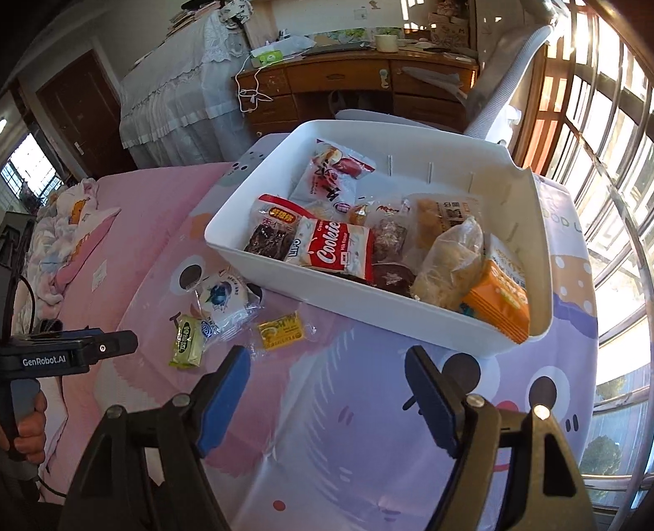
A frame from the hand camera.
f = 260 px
1. What depth does the camera see the orange packet located at <499, 302> at?
[1] 2.8 inches
[2] 5.0 inches
[2] 5.0 inches
2. Estimate the camera's range to the yellow packet located at <282, 329>.
[1] 9.1 inches
[2] 19.3 inches
[1] 9.1 inches
3. The red-and-white cookie bag located at <335, 252> and pixel <182, 363>: distance?
[1] 8.2 inches
[2] 5.6 inches
[3] 12.1 inches
[4] 17.7 inches
[1] 8.2 inches
4. What is the distance between the camera and pixel <182, 363>?
[1] 5.0 inches
[2] 9.3 inches
[2] 9.3 inches
5. what depth is the red-and-white cookie bag located at <335, 252> at
[1] 14.2 inches
[2] 8.9 inches
[2] 8.9 inches
6. what depth is the white bin located at <367, 304> at
[1] 16.2 inches
[2] 35.4 inches
[3] 3.4 inches
[4] 7.4 inches
[4] 7.4 inches
7. what is distance of pixel <266, 302> to the camera
[1] 5.3 inches
[2] 10.8 inches
[3] 22.1 inches
[2] 10.8 inches
8. Which is nearer to us in this shot, pixel <177, 143> or pixel <510, 323>?
[1] pixel <510, 323>
[2] pixel <177, 143>
[1] pixel <510, 323>
